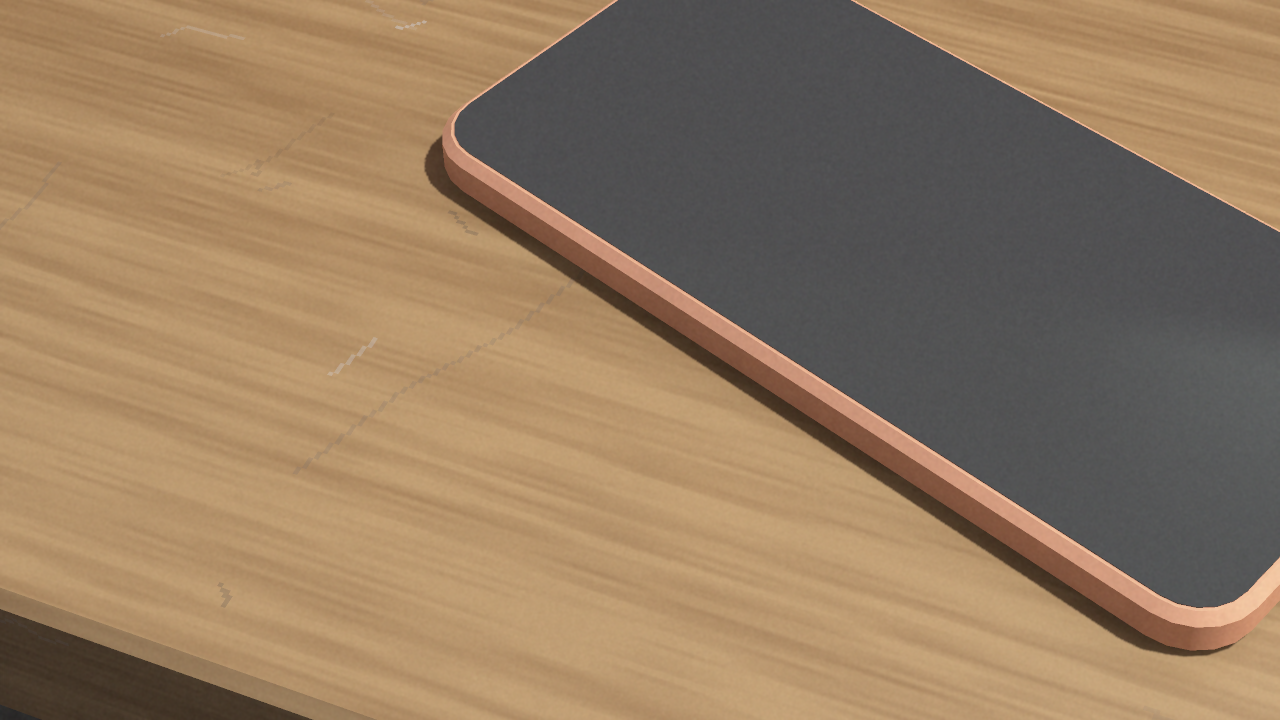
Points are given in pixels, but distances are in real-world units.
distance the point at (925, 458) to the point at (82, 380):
12.4cm
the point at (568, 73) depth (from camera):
39.3cm
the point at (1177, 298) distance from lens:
35.7cm
